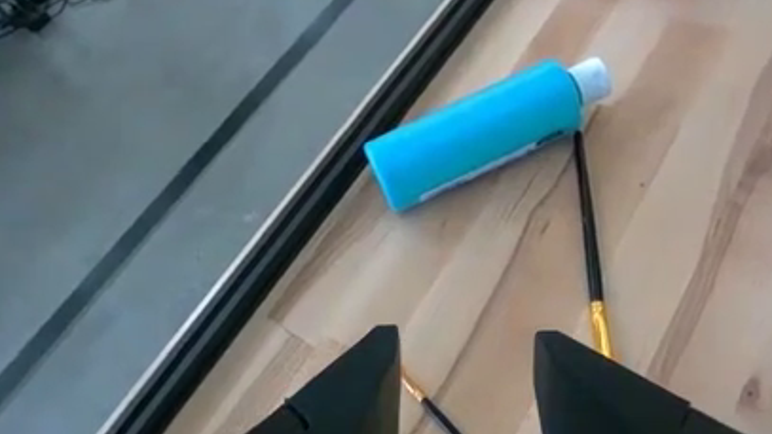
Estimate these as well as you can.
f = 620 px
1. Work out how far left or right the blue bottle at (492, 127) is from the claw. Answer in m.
I'd say 0.039 m to the right.
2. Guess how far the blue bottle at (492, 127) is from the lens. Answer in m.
About 0.382 m from the camera.
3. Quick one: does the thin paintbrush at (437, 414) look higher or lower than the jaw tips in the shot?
In the shot, the thin paintbrush at (437, 414) appears lower than the jaw tips.
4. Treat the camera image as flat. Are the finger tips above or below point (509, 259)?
In the camera image, the finger tips are below point (509, 259).
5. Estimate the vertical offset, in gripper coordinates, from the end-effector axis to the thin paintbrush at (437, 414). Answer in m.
The gripper should go 0.143 m down.
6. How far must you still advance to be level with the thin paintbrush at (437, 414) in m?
It's 0.185 m.
